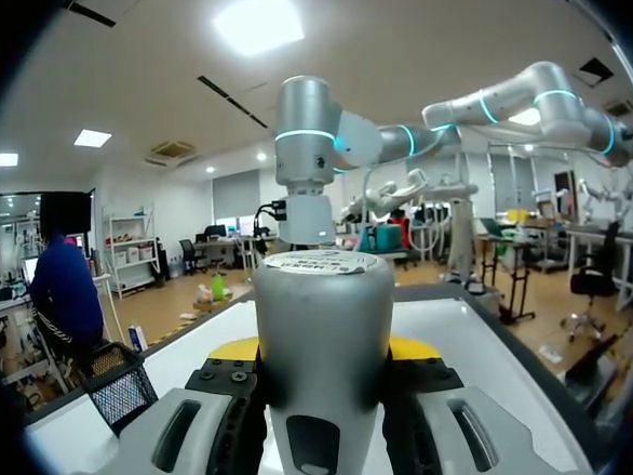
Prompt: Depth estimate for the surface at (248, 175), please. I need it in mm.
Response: about 5387 millimetres

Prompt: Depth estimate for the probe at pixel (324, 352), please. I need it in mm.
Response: about 66 millimetres

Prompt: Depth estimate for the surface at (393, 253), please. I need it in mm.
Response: about 1383 millimetres

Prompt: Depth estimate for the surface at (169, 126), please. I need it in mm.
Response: about 2595 millimetres

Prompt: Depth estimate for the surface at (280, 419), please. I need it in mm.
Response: about 73 millimetres

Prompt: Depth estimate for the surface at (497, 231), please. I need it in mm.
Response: about 1730 millimetres

